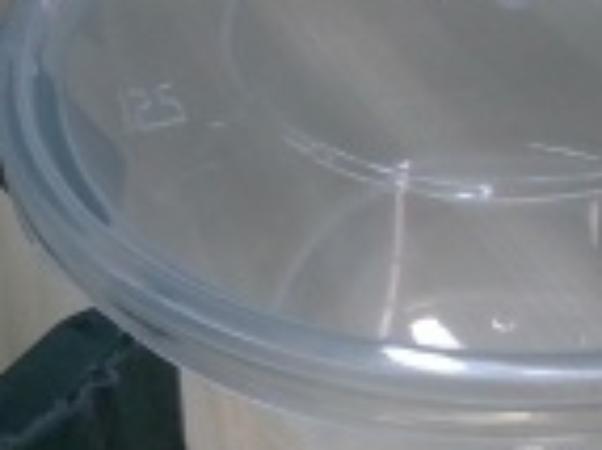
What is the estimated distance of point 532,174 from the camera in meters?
0.17

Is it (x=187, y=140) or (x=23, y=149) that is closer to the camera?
(x=23, y=149)

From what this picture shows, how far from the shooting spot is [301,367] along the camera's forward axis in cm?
6.6

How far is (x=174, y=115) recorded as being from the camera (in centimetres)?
12.2

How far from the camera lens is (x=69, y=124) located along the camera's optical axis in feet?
0.32

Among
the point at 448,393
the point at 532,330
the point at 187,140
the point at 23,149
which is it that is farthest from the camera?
the point at 532,330

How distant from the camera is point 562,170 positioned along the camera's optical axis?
0.16 m

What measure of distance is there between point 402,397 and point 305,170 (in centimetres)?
9.0

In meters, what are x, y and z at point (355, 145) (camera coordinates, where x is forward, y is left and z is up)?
(0.158, -0.010, 0.014)

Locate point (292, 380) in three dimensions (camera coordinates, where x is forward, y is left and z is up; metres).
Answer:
(0.067, 0.000, -0.011)

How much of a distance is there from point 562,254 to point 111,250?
101 mm

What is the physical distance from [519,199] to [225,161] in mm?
60

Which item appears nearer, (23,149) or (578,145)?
(23,149)

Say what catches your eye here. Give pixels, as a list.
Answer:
- bowl [532,338]

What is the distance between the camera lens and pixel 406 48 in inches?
6.20

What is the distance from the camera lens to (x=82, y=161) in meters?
0.09

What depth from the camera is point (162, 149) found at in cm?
11.7

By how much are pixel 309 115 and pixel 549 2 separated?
0.05m
